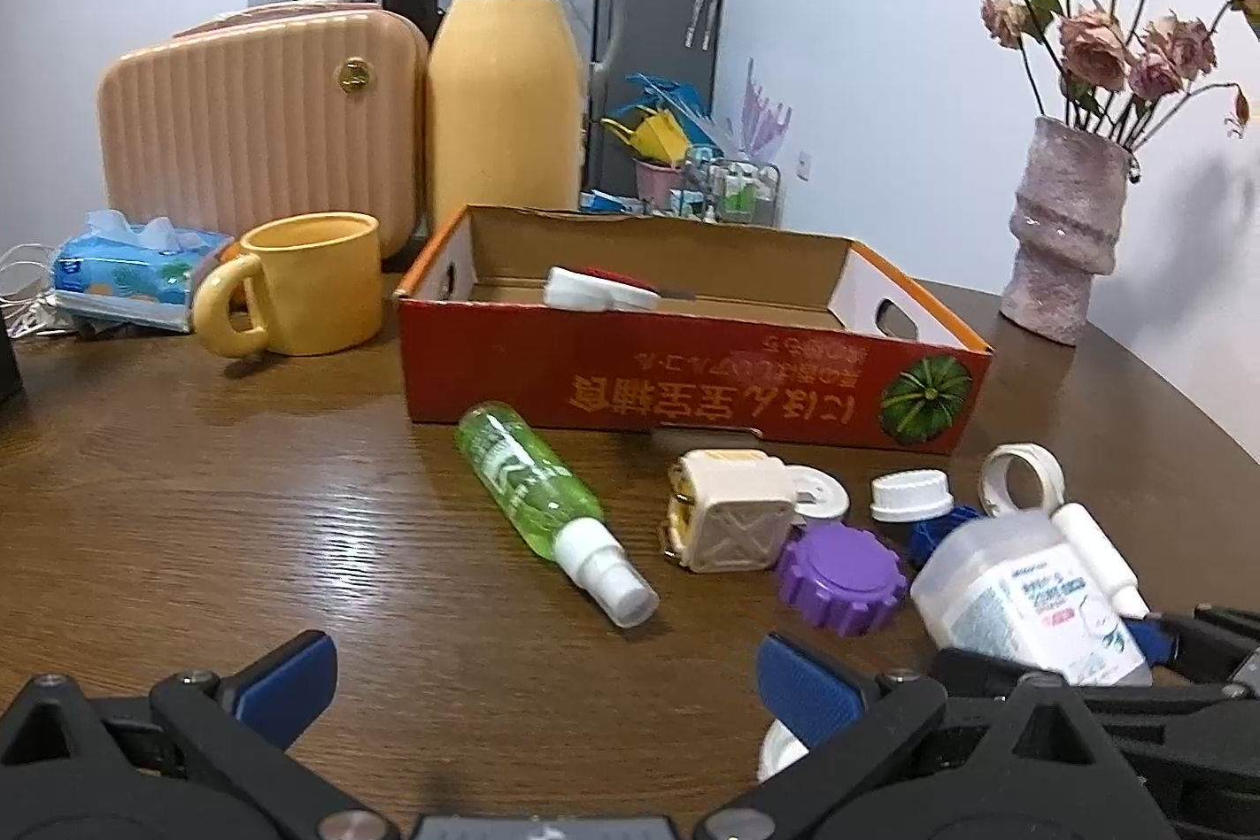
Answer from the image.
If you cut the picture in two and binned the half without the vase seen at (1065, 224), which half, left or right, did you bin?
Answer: left
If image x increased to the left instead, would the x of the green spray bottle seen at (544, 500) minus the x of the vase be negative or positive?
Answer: positive
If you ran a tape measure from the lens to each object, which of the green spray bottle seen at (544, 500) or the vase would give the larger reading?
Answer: the vase
